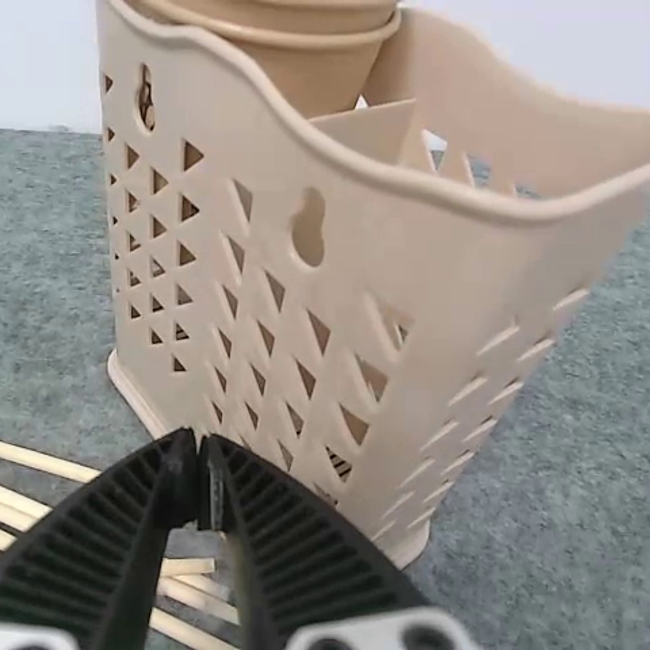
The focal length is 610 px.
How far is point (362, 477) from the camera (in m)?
0.147
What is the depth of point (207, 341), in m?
0.182
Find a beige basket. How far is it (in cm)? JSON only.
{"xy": [337, 305], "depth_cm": 12.6}
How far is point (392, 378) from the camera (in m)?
0.123
